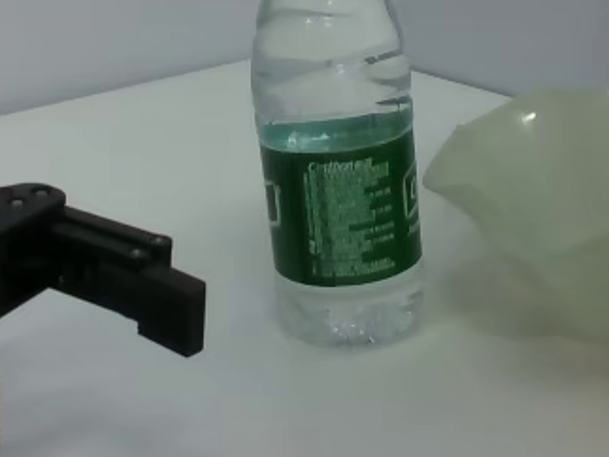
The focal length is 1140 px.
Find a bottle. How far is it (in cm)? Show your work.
Pixel: (329, 63)
Edges: (256, 113), (412, 103)
Size in pixels = sqrt((412 - 256)**2 + (113 - 103)**2) = 156 px
Physical size ~ 5.8 cm
Distance from the camera = focal length * physical size / size in pixels = 1140 * 5.8 / 156 = 42.4 cm
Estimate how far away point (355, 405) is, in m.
0.41
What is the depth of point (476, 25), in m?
0.76
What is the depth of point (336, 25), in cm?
40.5
